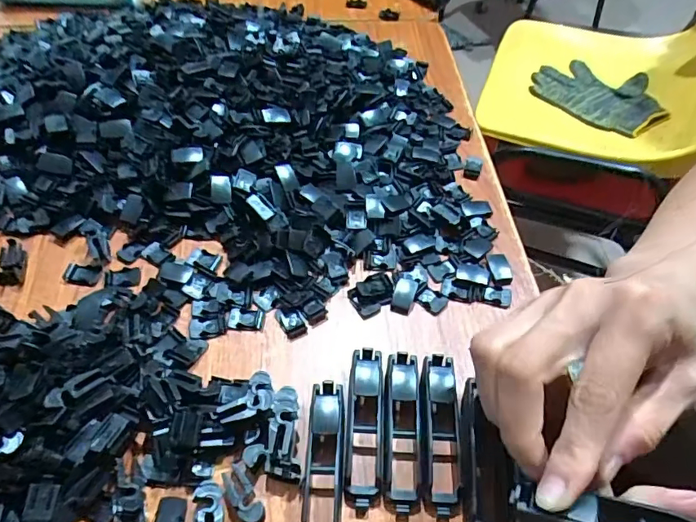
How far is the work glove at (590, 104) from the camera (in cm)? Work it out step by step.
Endpoints: (530, 85), (667, 112)
Actual size ≈ 22.2 cm
Size in the image = sqrt((667 - 530)^2 + (112 - 85)^2) = 140 px
Focal length ≈ 510 px
Distance from the camera = focal length * actual size / size in the image = 510 * 22.2 / 140 = 80.9 cm
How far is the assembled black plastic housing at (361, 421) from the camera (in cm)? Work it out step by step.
Endpoints: (367, 349), (361, 511)
Actual size ≈ 7.9 cm
Size in the image = sqrt((367 - 361)^2 + (511 - 349)^2) = 162 px
Distance from the camera = focal length * actual size / size in the image = 510 * 7.9 / 162 = 24.9 cm
